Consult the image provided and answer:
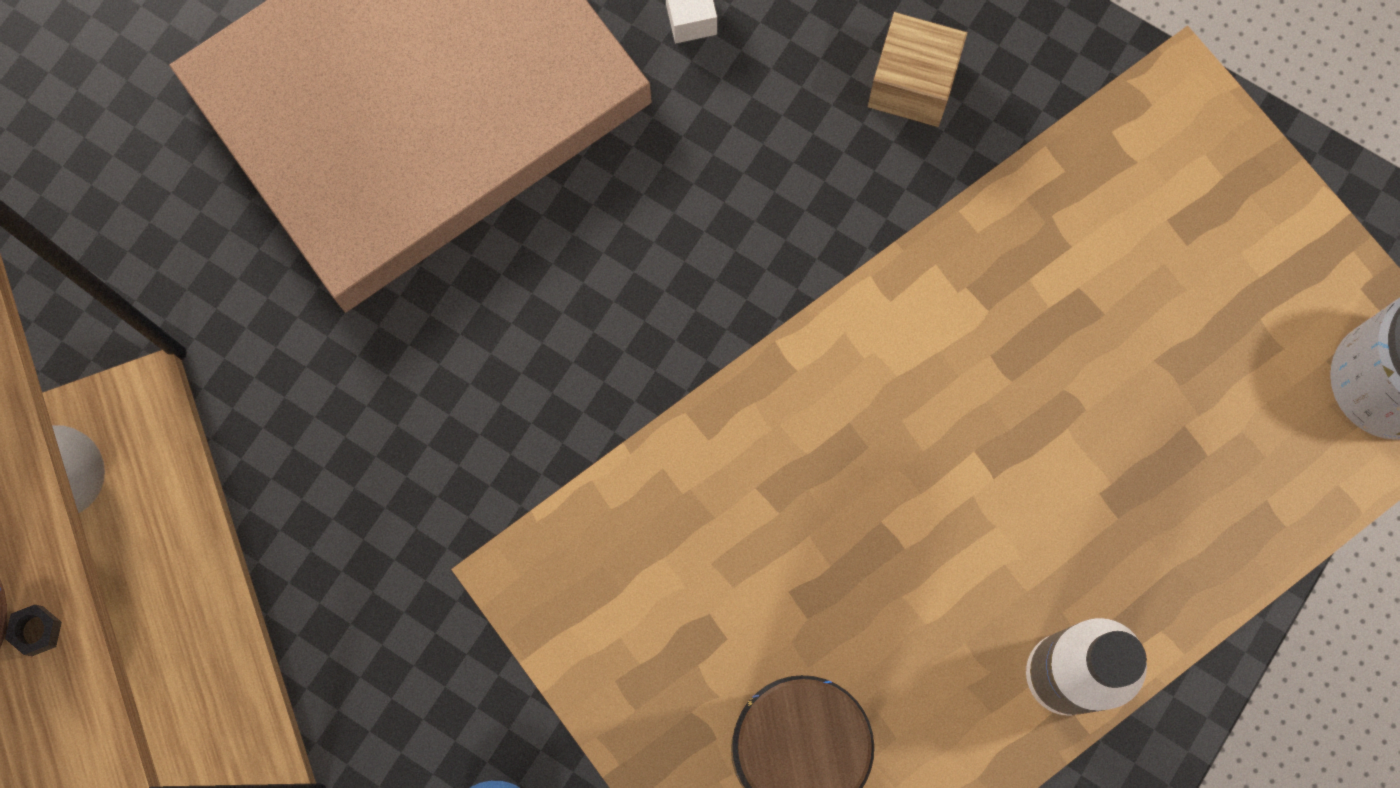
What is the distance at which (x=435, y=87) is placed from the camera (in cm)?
115.2

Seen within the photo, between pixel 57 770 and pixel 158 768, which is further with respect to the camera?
pixel 158 768

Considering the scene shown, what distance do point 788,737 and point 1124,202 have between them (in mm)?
439

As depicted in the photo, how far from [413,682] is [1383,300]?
0.66 metres

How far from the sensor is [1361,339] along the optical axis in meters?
1.09

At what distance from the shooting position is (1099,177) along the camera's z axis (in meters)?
1.17

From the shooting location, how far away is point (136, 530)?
111.4 centimetres

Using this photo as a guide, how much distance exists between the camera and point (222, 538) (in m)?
1.11

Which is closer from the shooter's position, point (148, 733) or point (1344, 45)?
point (148, 733)

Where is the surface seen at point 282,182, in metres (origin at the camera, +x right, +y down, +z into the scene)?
(-0.266, -0.135, 1.140)

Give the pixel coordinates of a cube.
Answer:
(916,69)

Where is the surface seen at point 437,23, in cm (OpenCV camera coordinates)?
(-17.0, -24.0, 116.1)

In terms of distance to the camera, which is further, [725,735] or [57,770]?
[725,735]

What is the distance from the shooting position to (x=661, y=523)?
112.7 centimetres

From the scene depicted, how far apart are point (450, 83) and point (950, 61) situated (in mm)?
321

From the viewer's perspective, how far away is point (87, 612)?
79.1 centimetres

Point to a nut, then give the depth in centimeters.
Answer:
[20,623], 78.4 centimeters

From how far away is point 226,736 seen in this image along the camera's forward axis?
108.7cm

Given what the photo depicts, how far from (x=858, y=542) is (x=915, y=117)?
0.929ft
